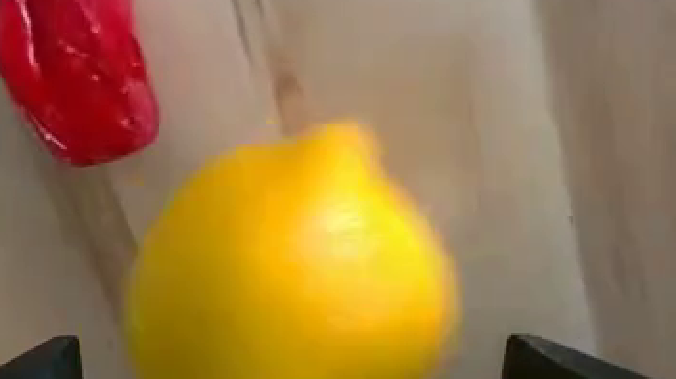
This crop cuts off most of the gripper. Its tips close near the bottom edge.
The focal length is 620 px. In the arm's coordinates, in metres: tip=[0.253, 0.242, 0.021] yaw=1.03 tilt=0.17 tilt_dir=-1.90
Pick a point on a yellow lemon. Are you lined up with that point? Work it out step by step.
Yellow lemon: at (290, 301)
Going straight down, the gripper lands at: (318, 293)
Offset right in the picture: about -0.002 m
Offset up in the picture: about 0.015 m
Picture right, in the arm's axes = (cos(yaw), sin(yaw)) = (cos(1.03), sin(1.03)) = (0.515, 0.857)
Picture up, in the arm's axes = (-sin(yaw), cos(yaw)) = (-0.857, 0.515)
Move = offset right * picture right + offset up * picture up = -0.002 * (0.515, 0.857) + 0.015 * (-0.857, 0.515) = (-0.014, 0.006) m
Target = tip + move = (0.253, 0.242) + (-0.014, 0.006) = (0.239, 0.248) m
Length of the move = sqrt((-0.014)^2 + 0.006^2) = 0.015 m
Lined up (within 0.02 m)? 0.015 < 0.02, so yes
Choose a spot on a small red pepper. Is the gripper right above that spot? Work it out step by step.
Small red pepper: at (67, 56)
Going straight down, the gripper lands at: (318, 293)
Offset right in the picture: about -0.042 m
Offset up in the picture: about 0.049 m
Picture right, in the arm's axes = (cos(yaw), sin(yaw)) = (cos(1.03), sin(1.03)) = (0.515, 0.857)
Picture up, in the arm's axes = (-sin(yaw), cos(yaw)) = (-0.857, 0.515)
Move = offset right * picture right + offset up * picture up = -0.042 * (0.515, 0.857) + 0.049 * (-0.857, 0.515) = (-0.064, -0.011) m
Target = tip + move = (0.253, 0.242) + (-0.064, -0.011) = (0.189, 0.231) m
Length of the move = sqrt((-0.064)^2 + (-0.011)^2) = 0.065 m
Lined up (within 0.02 m)? 0.065 >= 0.02, so no
